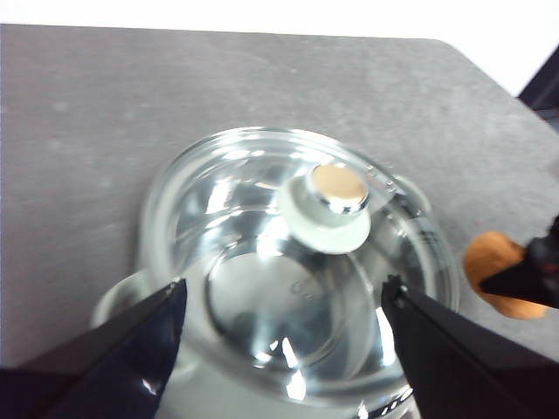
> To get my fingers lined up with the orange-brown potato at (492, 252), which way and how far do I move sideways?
Right by 18.3cm
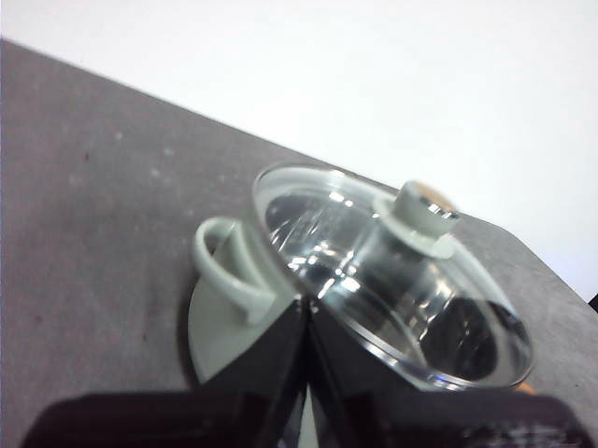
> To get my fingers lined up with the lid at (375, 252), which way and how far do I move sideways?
Right by 7.0cm
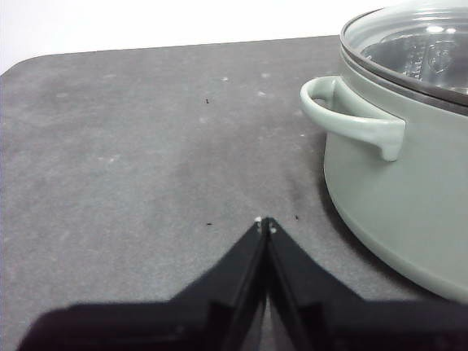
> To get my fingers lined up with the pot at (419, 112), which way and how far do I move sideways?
Right by 7.5cm
